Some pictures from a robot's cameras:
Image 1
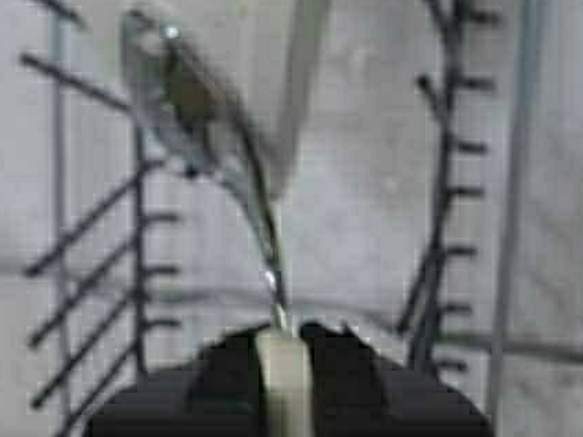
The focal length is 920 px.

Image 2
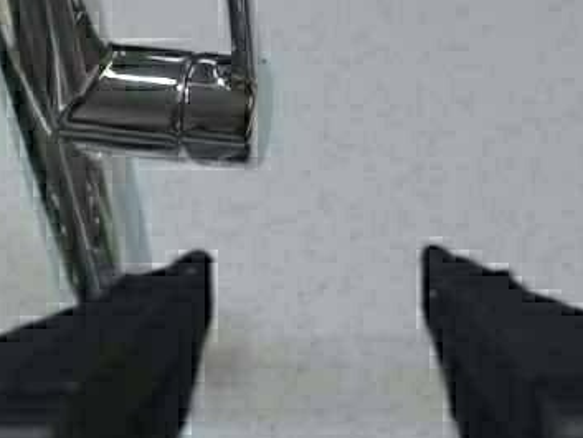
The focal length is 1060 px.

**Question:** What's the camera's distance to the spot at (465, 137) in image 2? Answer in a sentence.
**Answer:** From where the picture was taken, the spot at (465, 137) in image 2 is about 598 mm away.

